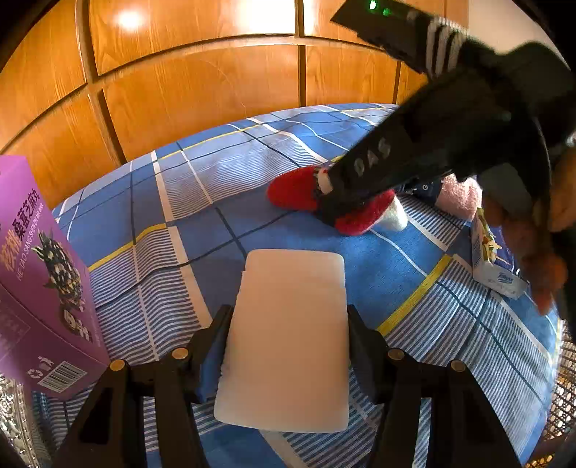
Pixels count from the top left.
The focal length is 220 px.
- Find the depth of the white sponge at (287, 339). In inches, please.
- 3.7in
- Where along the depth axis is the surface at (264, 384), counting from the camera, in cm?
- 7.9cm
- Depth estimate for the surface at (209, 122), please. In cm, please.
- 35.9cm
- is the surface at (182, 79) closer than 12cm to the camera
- no
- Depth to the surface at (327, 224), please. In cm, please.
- 16.6cm
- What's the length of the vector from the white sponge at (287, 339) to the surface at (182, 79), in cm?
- 40.1cm
